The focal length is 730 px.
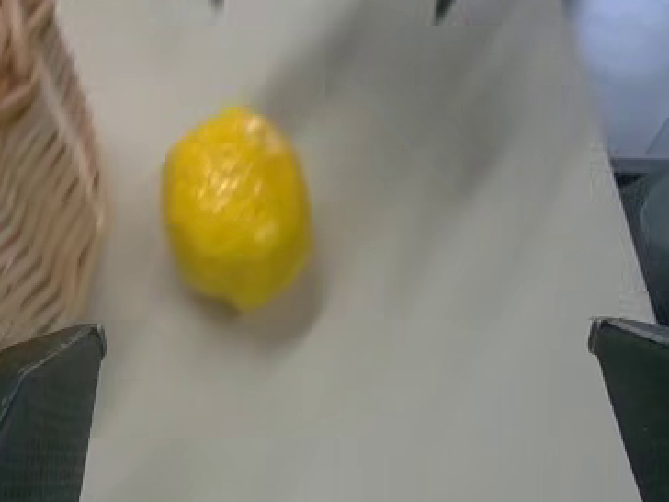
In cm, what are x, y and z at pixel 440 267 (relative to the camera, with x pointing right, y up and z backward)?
(3.9, -0.7, -28.0)

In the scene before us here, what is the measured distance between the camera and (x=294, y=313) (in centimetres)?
26.6

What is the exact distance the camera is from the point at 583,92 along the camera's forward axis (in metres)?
0.338

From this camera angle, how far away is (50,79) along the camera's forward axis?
0.635 ft

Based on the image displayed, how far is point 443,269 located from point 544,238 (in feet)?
0.142

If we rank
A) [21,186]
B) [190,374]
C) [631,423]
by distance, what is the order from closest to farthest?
1. [631,423]
2. [21,186]
3. [190,374]

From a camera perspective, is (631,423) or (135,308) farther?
(135,308)

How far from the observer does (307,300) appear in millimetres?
269

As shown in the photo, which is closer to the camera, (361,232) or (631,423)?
(631,423)

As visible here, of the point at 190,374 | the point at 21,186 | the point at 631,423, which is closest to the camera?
the point at 631,423

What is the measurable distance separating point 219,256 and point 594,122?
185 mm

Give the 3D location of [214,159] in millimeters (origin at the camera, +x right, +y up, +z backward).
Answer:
(-41, 31, -244)

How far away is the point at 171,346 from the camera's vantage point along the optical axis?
0.841 ft

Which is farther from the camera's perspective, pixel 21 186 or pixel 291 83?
pixel 291 83

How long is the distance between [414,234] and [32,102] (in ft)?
0.515

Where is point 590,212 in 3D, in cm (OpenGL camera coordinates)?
(10.1, 1.5, -29.9)

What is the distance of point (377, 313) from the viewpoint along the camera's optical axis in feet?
0.877

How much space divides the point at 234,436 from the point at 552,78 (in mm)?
219

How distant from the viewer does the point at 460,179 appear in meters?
0.306

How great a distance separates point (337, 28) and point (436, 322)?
0.165 metres

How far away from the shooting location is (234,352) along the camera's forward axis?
0.256m

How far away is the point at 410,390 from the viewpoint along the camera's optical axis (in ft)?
0.819
